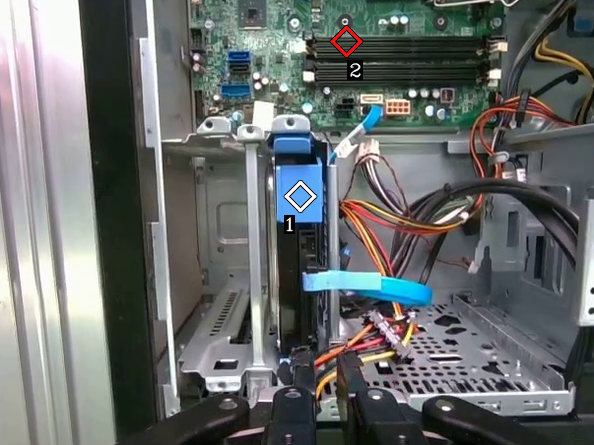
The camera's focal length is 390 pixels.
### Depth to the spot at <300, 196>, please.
approximately 18.0 centimetres

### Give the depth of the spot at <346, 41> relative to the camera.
approximately 30.2 centimetres

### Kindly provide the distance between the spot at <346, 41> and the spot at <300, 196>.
approximately 18.1 centimetres

